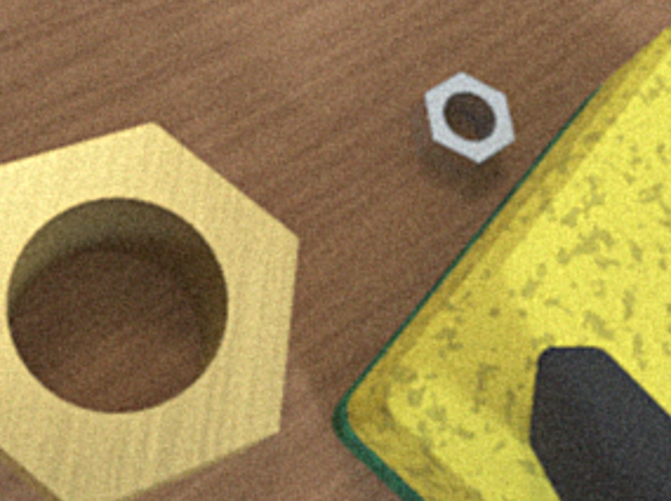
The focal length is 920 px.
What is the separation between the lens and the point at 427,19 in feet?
0.492

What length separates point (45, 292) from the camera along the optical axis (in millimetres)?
118

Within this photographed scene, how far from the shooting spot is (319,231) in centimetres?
13.2

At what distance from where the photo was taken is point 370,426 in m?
0.111

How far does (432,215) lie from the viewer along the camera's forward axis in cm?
13.8

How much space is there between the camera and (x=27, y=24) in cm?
12.9

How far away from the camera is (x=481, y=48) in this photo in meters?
0.151
